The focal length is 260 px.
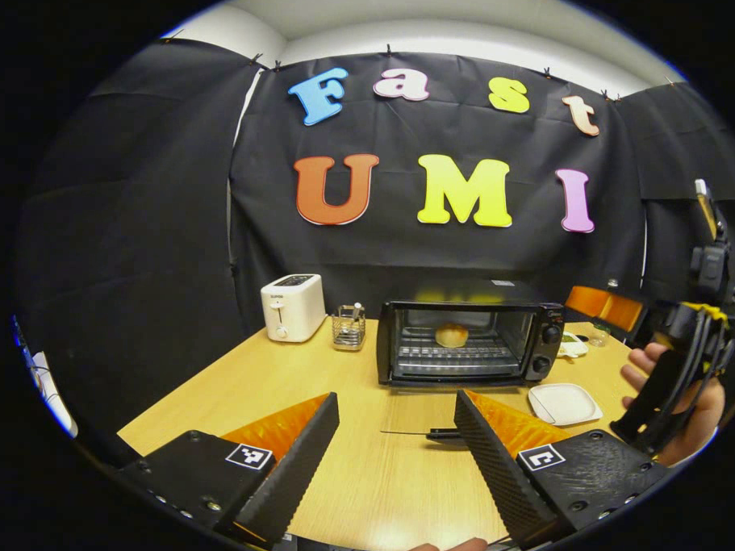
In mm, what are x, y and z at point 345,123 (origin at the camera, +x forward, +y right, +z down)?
(806, -104, -646)

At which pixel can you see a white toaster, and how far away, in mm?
(292, 306), 593 mm

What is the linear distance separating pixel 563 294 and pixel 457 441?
0.822 metres

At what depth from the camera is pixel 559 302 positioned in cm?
77.8

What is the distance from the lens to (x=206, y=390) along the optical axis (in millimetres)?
393

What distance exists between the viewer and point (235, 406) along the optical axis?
0.363 metres

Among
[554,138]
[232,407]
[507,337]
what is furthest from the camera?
[554,138]

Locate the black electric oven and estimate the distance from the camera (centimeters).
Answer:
[469, 341], 52.1 centimeters

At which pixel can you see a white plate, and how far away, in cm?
(565, 403), 30.4 cm

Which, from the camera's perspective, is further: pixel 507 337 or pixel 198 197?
pixel 198 197

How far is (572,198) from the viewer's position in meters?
0.703

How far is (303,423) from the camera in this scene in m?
0.104

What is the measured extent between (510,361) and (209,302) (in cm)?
92.5

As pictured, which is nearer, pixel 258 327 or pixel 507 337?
pixel 507 337

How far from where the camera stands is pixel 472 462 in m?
0.238

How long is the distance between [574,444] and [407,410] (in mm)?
374

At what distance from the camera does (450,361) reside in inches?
17.45

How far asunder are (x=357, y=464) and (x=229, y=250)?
2.870ft

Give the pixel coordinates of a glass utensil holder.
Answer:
(348, 327)

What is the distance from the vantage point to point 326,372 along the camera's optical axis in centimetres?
49.9

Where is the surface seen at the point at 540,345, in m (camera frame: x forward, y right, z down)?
(0.359, 0.299, 0.138)
